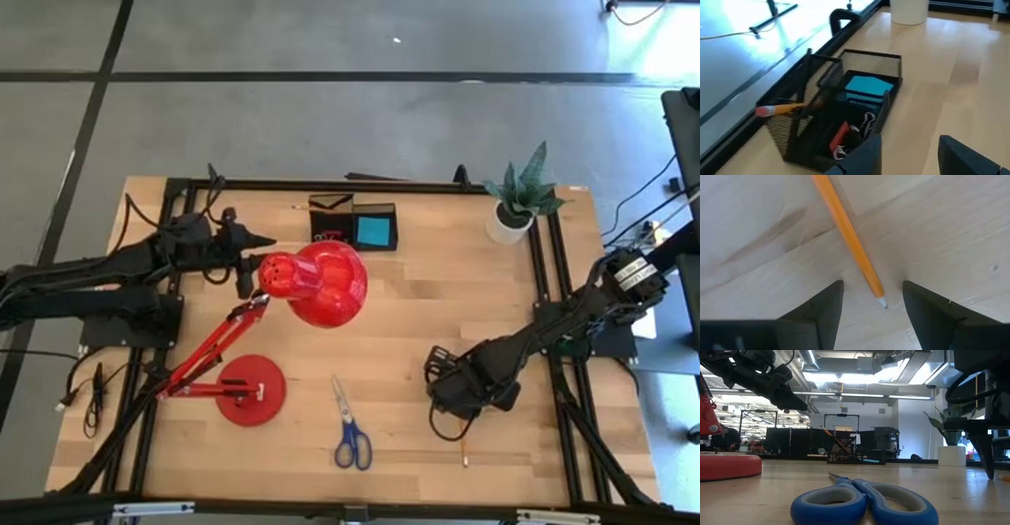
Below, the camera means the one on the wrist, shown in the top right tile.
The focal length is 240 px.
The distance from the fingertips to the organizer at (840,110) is 24 cm.
